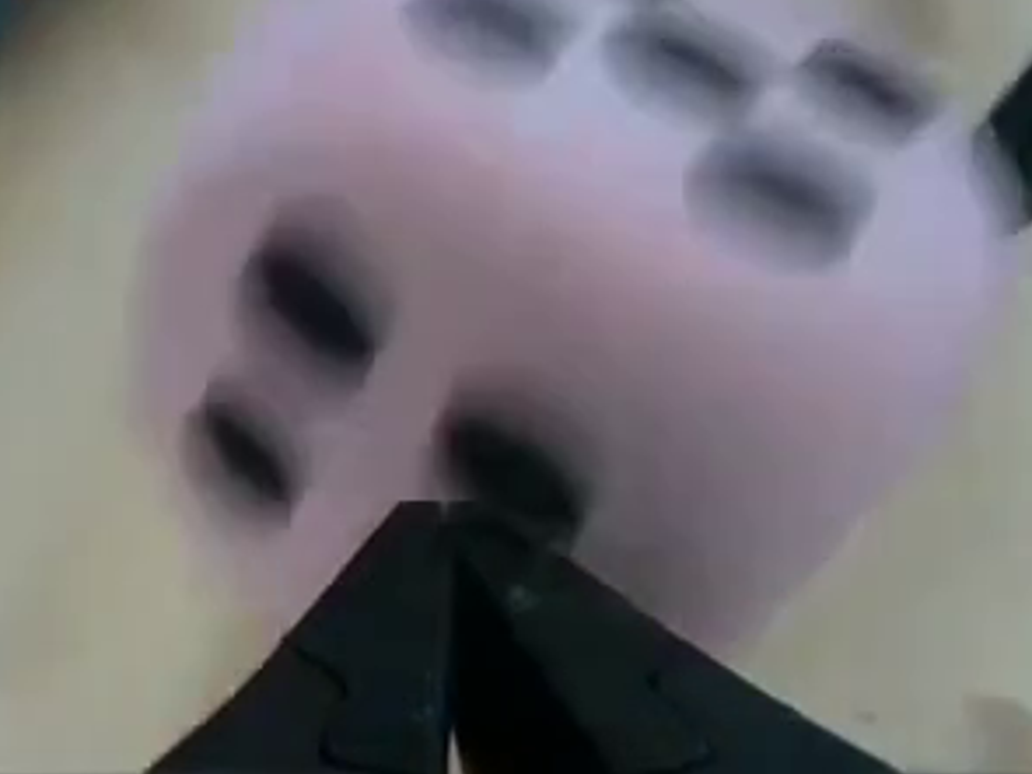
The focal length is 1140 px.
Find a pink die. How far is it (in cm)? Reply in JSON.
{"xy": [575, 257], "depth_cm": 9.2}
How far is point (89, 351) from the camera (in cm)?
28.0
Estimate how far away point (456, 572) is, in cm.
8.9
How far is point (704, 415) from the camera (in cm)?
9.6
